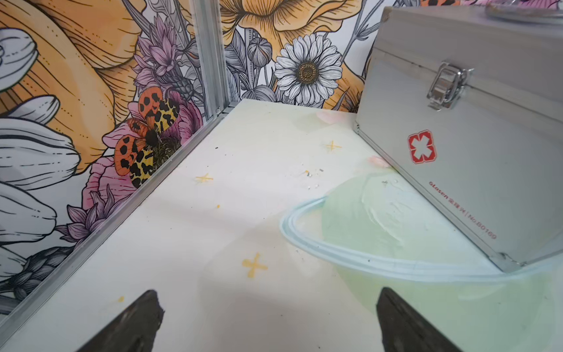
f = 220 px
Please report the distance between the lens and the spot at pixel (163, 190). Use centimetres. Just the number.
27.2

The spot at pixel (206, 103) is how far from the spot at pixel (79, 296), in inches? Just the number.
15.0

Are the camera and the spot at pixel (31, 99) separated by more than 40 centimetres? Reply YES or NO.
NO

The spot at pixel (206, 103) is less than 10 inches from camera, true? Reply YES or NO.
NO

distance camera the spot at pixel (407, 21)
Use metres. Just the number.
0.251

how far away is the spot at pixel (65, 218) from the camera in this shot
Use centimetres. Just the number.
23.6

